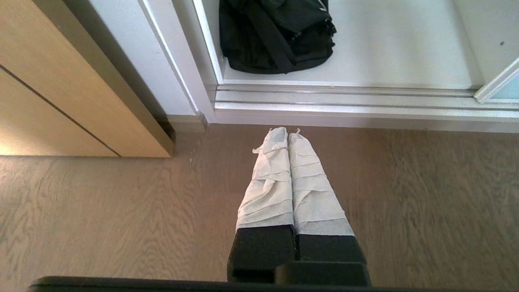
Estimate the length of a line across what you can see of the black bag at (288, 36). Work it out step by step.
Physical size ≈ 33.8 cm
Edges: (220, 36), (331, 36)
Apparent size = 331 - 220 = 111 px
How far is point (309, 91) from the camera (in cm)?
78.9
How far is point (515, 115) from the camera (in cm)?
73.0
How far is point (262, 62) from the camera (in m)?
0.727
